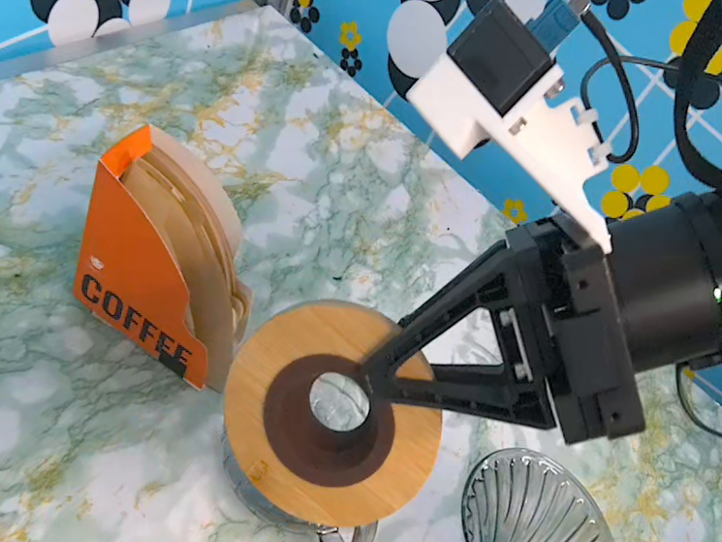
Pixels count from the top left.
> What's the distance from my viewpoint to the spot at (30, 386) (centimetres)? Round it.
about 41 centimetres
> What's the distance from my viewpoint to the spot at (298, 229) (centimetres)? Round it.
about 59 centimetres
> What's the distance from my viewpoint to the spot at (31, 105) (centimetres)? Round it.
about 56 centimetres
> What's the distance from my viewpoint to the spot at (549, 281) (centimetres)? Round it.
about 24 centimetres
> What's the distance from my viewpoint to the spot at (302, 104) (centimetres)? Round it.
about 71 centimetres
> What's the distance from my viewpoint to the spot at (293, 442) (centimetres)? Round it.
about 30 centimetres
